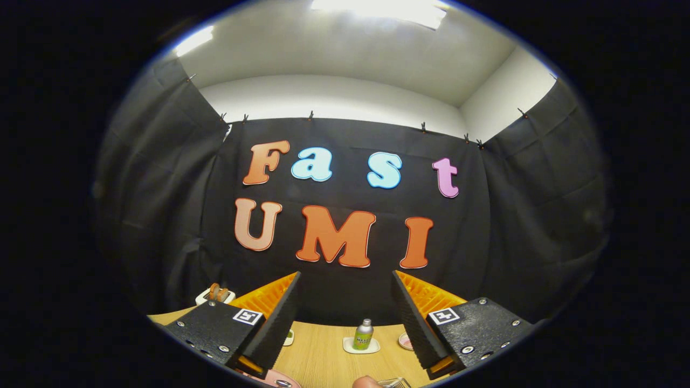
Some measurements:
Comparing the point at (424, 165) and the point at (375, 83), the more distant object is the point at (375, 83).
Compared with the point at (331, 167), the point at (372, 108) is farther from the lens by 17.7 inches.
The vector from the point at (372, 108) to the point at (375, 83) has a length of 21.4 inches.
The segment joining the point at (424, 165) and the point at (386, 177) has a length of 10.4 inches.
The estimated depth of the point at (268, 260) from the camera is 30.8 inches.
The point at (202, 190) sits 32.8 inches from the camera.
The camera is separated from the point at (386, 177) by 35.7 inches.
